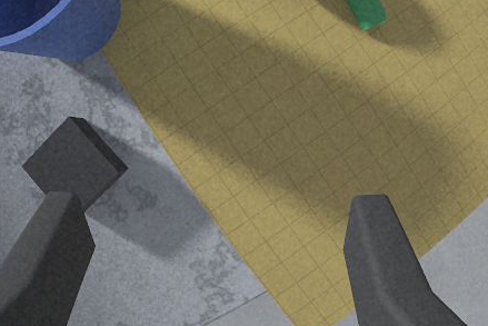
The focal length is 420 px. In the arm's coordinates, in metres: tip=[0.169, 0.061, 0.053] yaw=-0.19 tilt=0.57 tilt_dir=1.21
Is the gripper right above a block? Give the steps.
Block: pixel (75, 163)
Spot straight below the gripper: (212, 172)
Gap right in the image ~ -0.069 m
Gap up in the image ~ 0.006 m
Image right, in the arm's axes = (cos(yaw), sin(yaw)) = (cos(-0.19), sin(-0.19)) = (0.982, -0.189)
Image up, in the arm's axes = (-sin(yaw), cos(yaw)) = (0.189, 0.982)
Move = gap right * image right + gap up * image up = -0.069 * (0.982, -0.189) + 0.006 * (0.189, 0.982) = (-0.067, 0.019) m
New position = tip + move = (0.169, 0.061) + (-0.067, 0.019) = (0.102, 0.080) m
Distance to move = sqrt((-0.067)**2 + 0.019**2) = 0.070 m
Lined up (within 0.02 m)? 0.070 >= 0.02, so no
